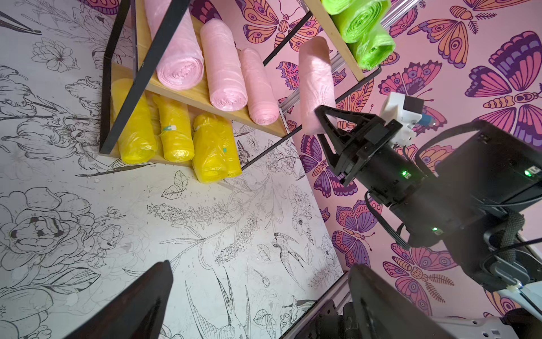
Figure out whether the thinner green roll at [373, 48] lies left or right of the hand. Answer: Right.
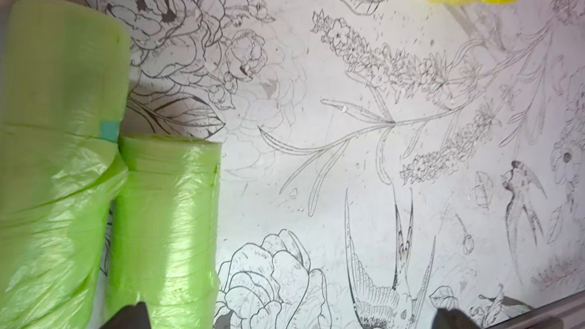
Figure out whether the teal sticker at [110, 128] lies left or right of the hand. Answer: Left.
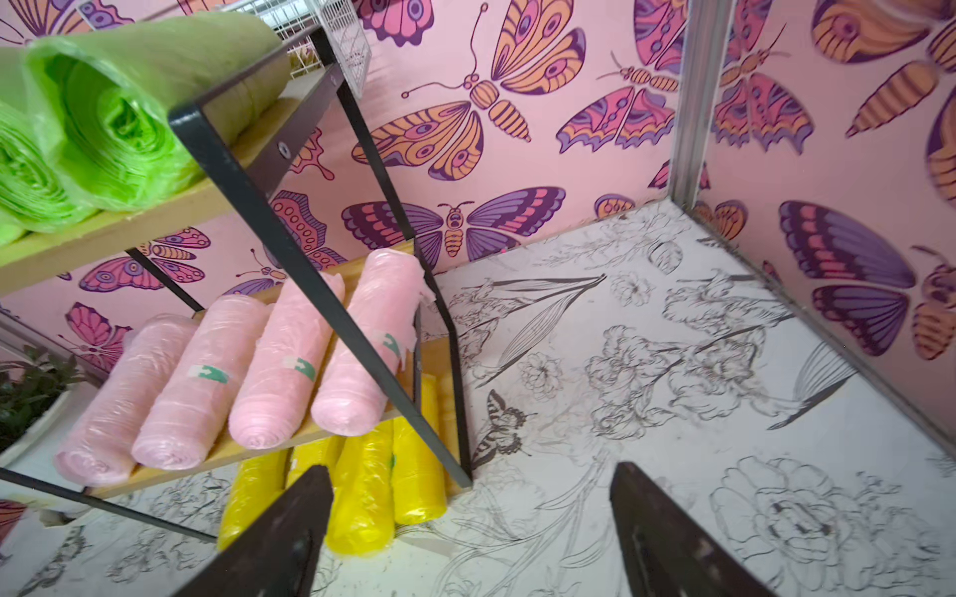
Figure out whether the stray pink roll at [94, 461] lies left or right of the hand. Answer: Left.
